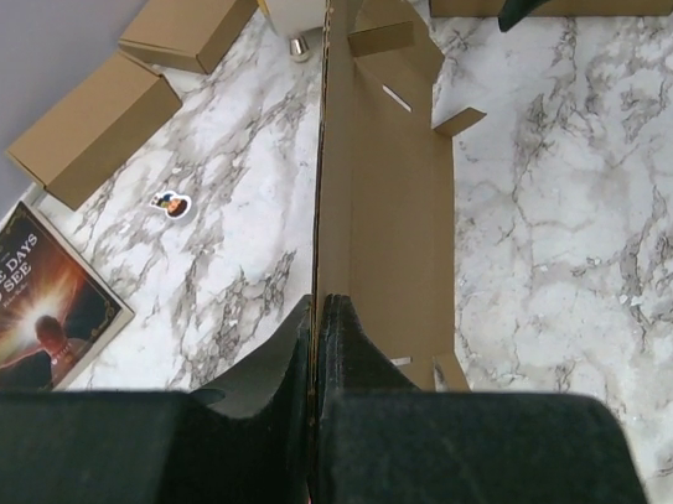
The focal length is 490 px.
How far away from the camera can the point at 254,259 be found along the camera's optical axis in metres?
0.491

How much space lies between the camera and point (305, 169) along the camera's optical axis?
52.6cm

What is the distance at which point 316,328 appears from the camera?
0.379 ft

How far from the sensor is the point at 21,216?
55.5 centimetres

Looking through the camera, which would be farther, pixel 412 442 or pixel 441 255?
pixel 441 255

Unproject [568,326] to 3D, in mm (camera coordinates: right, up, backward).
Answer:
(195, -63, -403)

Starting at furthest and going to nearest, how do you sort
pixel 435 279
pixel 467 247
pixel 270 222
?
pixel 270 222 → pixel 467 247 → pixel 435 279

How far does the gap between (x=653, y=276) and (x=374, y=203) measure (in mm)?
278

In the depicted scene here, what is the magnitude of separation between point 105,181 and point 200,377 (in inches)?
10.88

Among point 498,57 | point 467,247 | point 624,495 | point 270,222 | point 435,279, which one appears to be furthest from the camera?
point 498,57

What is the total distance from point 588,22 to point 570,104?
121mm

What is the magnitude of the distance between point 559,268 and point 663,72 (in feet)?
0.827

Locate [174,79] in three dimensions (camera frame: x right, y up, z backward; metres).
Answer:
(-0.209, 0.222, -0.626)

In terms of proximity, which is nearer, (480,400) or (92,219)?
(480,400)

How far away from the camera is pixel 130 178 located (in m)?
0.570

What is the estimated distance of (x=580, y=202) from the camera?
1.466ft

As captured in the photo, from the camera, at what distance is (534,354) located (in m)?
0.400

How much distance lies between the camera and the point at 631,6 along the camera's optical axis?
0.514 meters

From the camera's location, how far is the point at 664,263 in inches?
16.08

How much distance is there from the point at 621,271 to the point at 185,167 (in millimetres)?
460

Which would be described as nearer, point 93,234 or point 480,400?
point 480,400

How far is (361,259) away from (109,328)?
0.313 metres

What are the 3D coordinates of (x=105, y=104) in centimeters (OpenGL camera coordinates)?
(-26.4, 16.9, -55.7)
